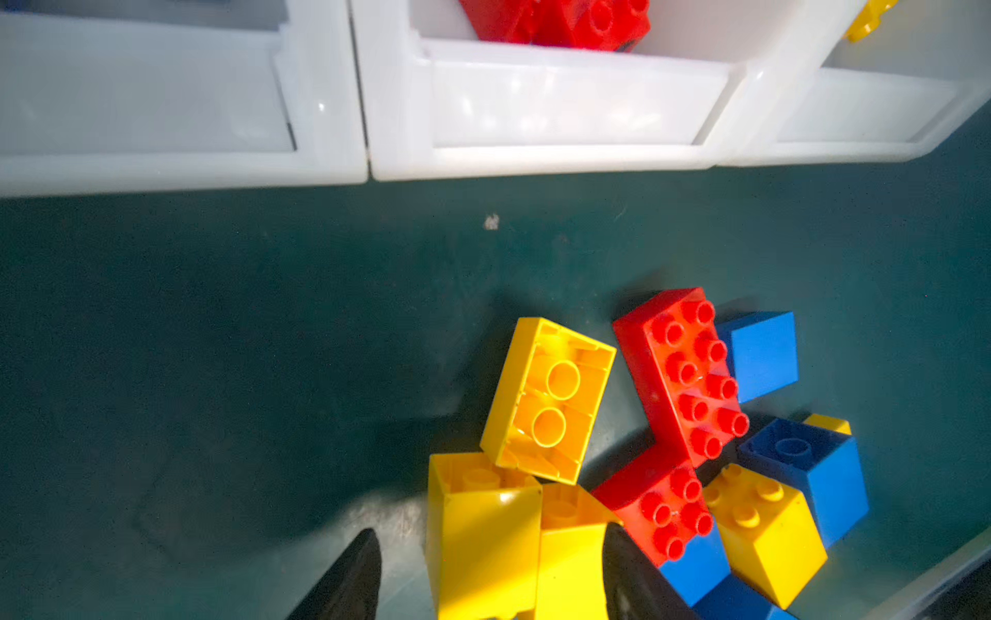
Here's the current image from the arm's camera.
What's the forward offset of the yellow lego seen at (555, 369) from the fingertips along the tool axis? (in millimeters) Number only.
43

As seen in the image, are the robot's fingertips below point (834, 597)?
no

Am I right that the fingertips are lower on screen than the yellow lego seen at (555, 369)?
yes

